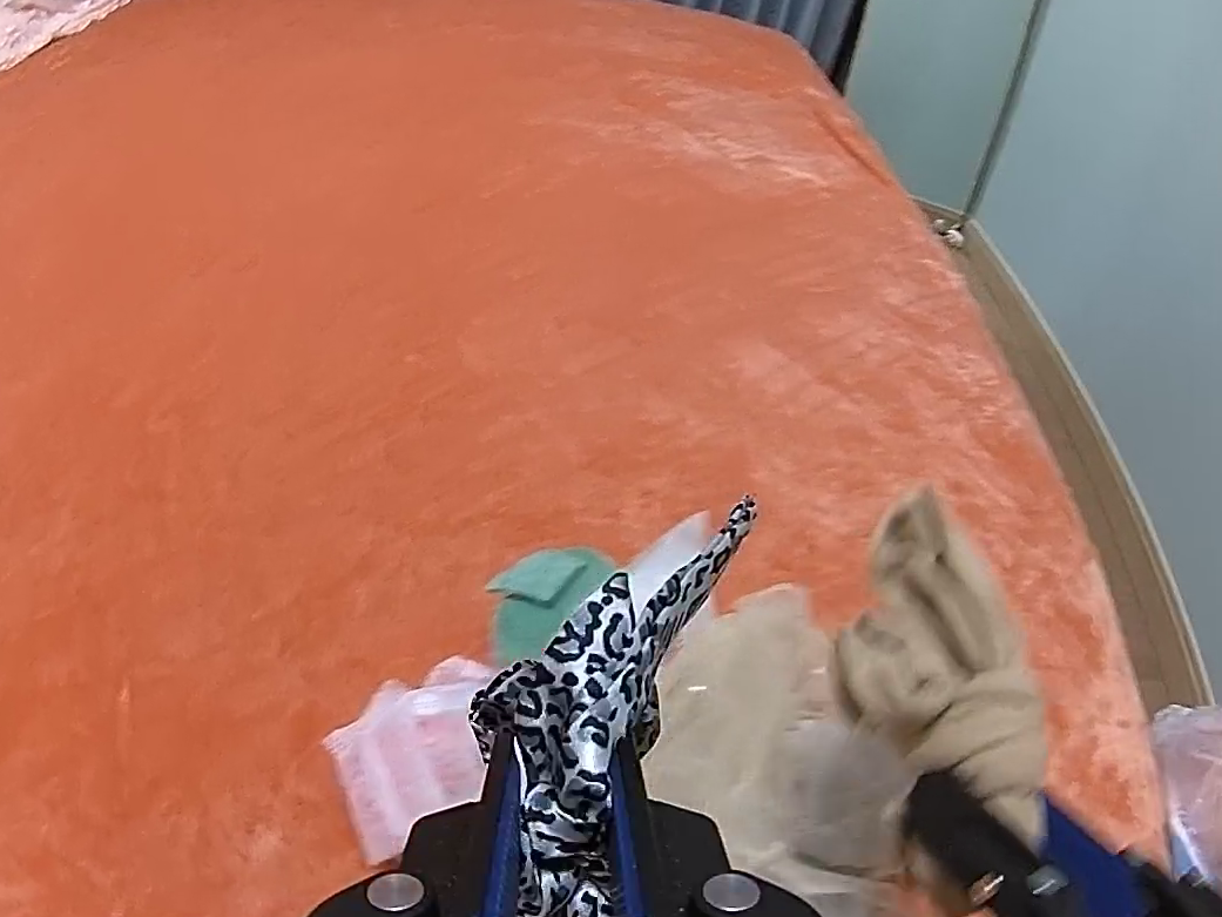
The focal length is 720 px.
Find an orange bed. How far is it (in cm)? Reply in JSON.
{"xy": [207, 331], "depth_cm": 37.5}
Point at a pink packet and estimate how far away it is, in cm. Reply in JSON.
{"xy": [407, 755], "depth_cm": 22.1}
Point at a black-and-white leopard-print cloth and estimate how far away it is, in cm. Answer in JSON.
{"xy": [601, 672], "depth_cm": 11.8}
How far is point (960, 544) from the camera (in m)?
0.175
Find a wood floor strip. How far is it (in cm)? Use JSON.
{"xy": [1087, 459], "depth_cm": 121.8}
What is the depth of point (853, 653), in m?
0.174
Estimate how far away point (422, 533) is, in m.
0.313
